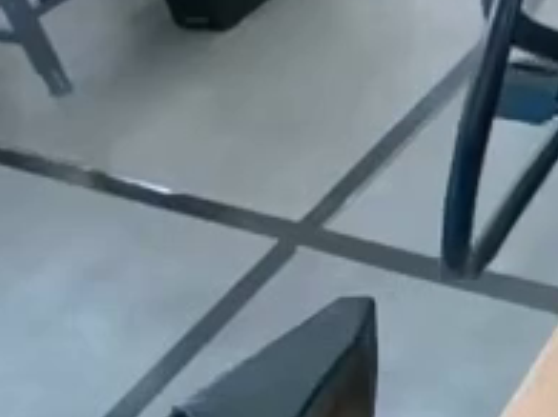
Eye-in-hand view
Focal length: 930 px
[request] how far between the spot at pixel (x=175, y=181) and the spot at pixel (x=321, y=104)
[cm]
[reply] 48.3 centimetres
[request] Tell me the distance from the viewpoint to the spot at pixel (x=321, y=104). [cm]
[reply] 281.2 centimetres
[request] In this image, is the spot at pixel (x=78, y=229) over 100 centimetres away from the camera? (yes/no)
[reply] Yes
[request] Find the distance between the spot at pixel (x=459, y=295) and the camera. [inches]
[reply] 77.2 inches
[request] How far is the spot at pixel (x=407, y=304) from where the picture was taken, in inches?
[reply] 78.6 inches
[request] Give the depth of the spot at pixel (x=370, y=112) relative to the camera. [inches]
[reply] 105.5 inches
